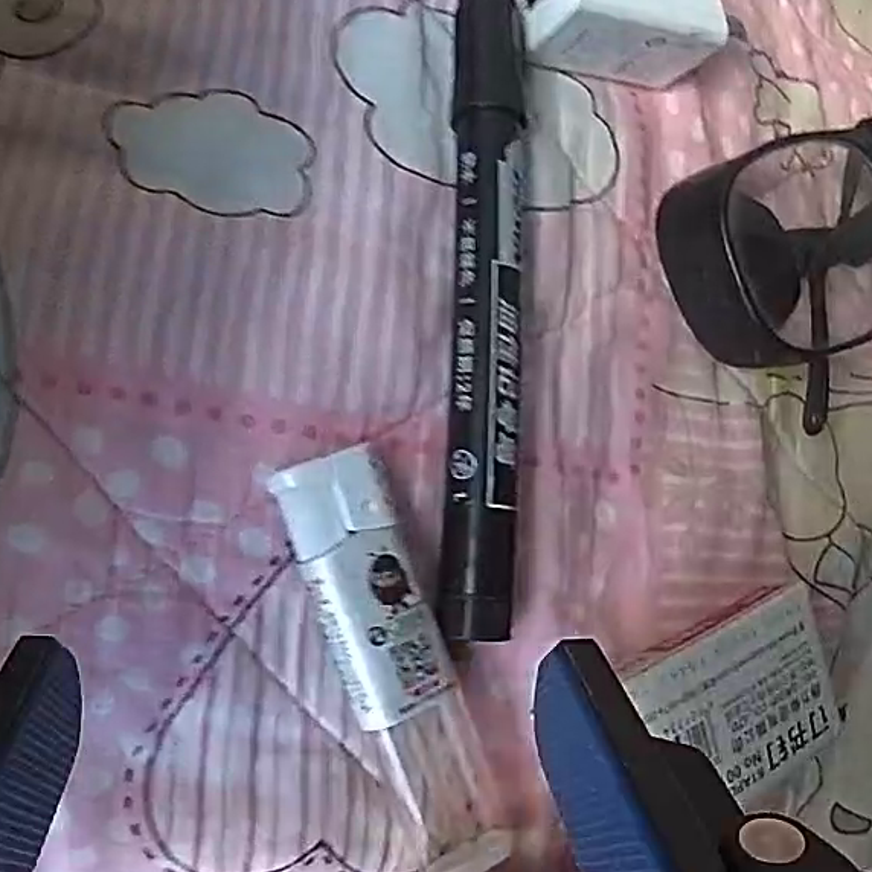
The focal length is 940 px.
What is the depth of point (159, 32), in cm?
17.0
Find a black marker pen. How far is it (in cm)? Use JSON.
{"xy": [488, 63], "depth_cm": 18.1}
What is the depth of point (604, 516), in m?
0.18
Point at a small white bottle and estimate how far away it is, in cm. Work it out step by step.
Position in the image: (386, 647)
Opposite edges: (345, 687), (445, 650)
Size in pixels = √((445 - 345)² + (687 - 650)²) = 107 px
Real size ≈ 1.9 cm
Distance from the camera = focal length × real size / size in pixels = 940 × 1.9 / 107 = 16.7 cm
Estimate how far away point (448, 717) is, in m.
0.17
